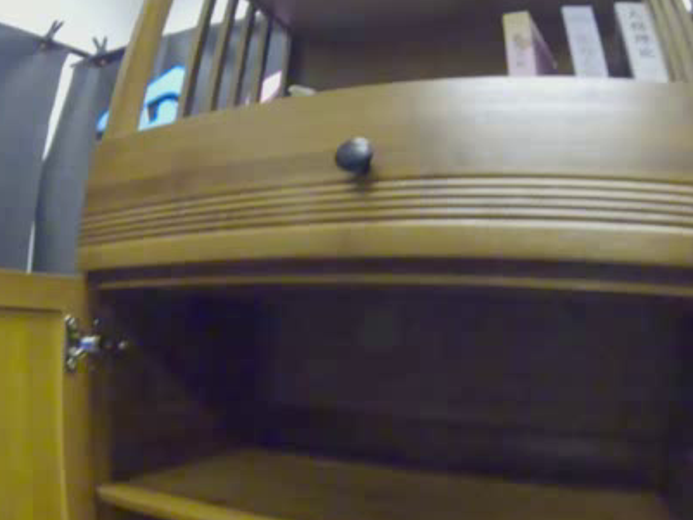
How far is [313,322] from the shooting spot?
72.3 cm

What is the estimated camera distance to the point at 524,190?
0.343m

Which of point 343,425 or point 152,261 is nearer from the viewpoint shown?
point 152,261

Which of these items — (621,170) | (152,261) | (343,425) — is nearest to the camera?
(621,170)

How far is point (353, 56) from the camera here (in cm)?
92.4

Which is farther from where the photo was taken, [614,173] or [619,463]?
[619,463]

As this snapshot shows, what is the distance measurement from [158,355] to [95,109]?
1031 mm

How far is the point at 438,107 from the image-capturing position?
38.5cm

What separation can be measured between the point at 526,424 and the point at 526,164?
393 millimetres

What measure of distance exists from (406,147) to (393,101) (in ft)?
0.160

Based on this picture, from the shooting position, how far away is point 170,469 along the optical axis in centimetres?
53.2

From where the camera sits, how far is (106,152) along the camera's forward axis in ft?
1.596

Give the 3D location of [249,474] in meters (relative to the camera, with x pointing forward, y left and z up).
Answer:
(0.531, 0.103, -0.250)

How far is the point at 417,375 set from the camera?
2.161 ft

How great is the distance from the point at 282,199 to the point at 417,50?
61.8cm

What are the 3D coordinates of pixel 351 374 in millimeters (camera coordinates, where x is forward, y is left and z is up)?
(688, -7, -163)

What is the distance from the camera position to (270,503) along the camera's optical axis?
43.7 cm
